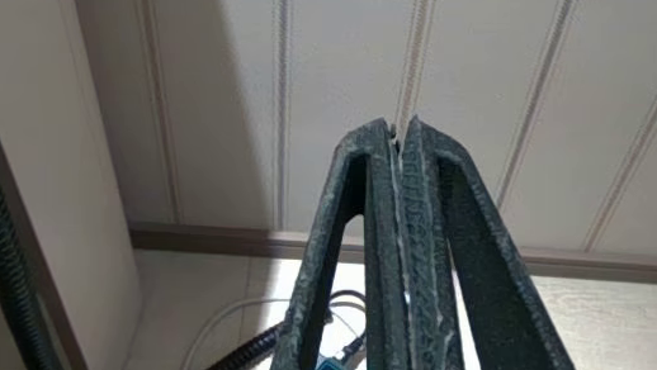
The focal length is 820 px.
1. Could you check which is nearer to the camera, the point at x=411, y=57 or the point at x=133, y=364? Reply in plain English.
Looks like the point at x=411, y=57.
2. Could you check which is nearer to the camera, the point at x=269, y=48 or the point at x=570, y=302? Reply in plain English.
Looks like the point at x=269, y=48.
3. At what distance from the camera does the point at x=581, y=155 appear? Reply in plain English.
Maybe 80.1 cm.
4. Can you tell how far the point at x=110, y=340 is from the camera? Reply in plain English.
84.1 cm.
5. Say the depth of the point at x=279, y=152. Reply in plain English.
About 86.8 cm from the camera.
6. Say how far the point at x=581, y=155 is from the point at x=110, y=340. Reply in plain English.
Somewhere around 50.9 cm.
